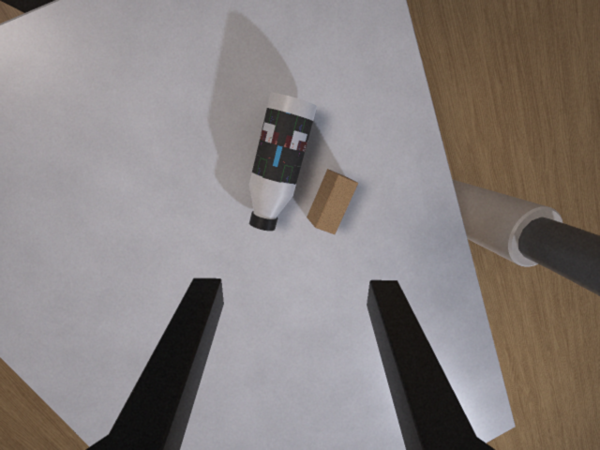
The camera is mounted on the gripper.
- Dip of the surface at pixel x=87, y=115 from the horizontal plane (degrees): 0
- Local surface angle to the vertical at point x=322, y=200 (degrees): 1
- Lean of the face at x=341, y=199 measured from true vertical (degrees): 90
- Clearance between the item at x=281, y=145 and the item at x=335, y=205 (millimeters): 34
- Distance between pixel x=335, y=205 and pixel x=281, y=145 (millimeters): 89
